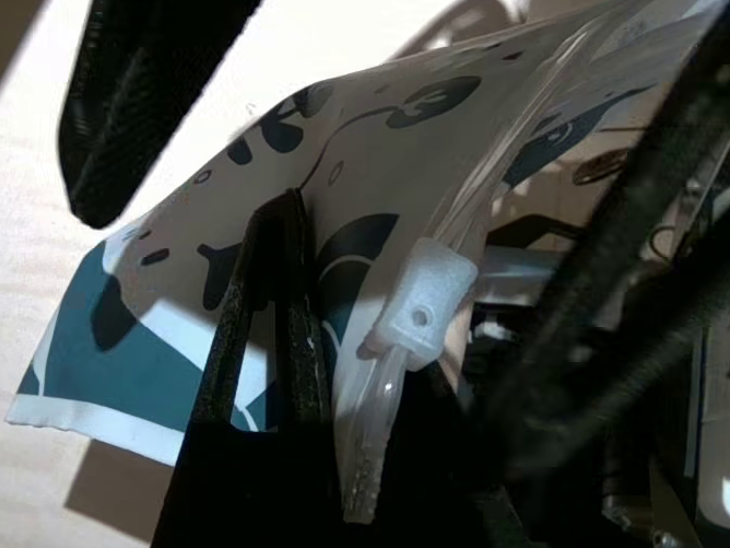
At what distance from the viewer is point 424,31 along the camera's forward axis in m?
0.317

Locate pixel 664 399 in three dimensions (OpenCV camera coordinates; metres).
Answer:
(0.173, 0.073, 0.454)

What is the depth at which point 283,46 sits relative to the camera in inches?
11.62

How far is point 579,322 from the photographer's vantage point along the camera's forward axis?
65 mm

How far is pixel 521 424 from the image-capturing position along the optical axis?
0.066 meters

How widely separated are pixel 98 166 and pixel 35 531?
18.3cm

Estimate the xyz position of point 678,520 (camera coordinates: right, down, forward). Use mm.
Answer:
(161, 129, 409)

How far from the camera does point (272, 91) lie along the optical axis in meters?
0.285

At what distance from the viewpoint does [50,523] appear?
0.704 feet

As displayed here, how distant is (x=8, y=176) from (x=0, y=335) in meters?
0.062

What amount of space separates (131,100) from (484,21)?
284 mm

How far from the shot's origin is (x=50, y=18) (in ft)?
0.897

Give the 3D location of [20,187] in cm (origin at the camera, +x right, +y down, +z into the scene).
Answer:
(-12.9, -3.2, 24.7)

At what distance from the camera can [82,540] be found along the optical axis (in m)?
0.216

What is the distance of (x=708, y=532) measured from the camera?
0.391m
